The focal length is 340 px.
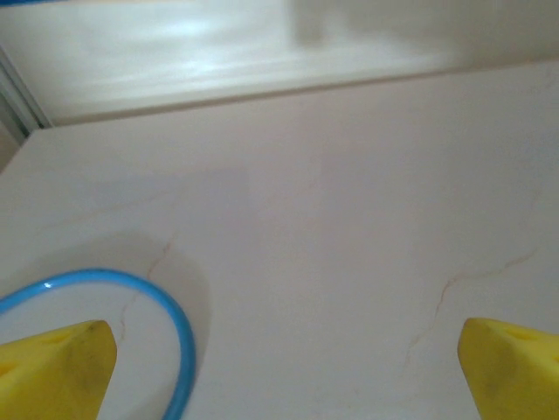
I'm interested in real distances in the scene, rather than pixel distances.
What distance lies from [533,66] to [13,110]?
65.9 centimetres

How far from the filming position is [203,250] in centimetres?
27.1

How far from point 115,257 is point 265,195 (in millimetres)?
133

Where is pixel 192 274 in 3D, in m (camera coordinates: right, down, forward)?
(-0.065, 0.048, 0.255)

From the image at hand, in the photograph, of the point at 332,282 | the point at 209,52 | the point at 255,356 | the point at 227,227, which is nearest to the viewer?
the point at 255,356

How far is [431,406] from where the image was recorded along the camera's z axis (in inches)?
7.09

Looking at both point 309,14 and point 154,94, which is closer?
point 309,14

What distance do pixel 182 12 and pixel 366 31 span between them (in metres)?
0.216

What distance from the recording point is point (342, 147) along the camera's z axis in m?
0.347

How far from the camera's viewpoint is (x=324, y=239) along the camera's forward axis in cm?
26.7

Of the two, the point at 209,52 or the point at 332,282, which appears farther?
the point at 209,52

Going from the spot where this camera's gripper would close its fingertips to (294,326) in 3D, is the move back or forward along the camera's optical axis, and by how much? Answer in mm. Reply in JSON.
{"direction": "forward", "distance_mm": 125}

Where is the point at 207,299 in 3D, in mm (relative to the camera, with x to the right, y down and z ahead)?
(-51, 63, 239)

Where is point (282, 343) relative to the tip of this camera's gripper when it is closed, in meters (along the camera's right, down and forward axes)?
(0.000, 0.048, 0.119)

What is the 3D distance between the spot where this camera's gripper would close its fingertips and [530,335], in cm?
5.8

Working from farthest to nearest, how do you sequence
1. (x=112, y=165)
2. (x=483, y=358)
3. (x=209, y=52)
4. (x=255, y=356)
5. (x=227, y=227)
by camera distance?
(x=209, y=52) > (x=112, y=165) > (x=227, y=227) > (x=255, y=356) > (x=483, y=358)

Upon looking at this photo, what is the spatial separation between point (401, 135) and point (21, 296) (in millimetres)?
358

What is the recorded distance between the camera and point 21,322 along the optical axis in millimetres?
238

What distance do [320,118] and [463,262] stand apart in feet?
0.725

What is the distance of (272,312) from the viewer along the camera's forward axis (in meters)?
0.227

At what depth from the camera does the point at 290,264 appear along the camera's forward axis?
0.253 m

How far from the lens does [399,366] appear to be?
196 millimetres

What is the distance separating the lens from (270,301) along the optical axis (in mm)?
234

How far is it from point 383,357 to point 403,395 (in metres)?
0.022

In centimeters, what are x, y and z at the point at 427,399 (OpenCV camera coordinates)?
(7.9, 10.2, 18.3)

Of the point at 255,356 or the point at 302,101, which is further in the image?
the point at 302,101

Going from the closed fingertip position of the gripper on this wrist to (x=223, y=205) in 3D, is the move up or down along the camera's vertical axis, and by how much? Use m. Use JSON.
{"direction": "up", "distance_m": 0.039}
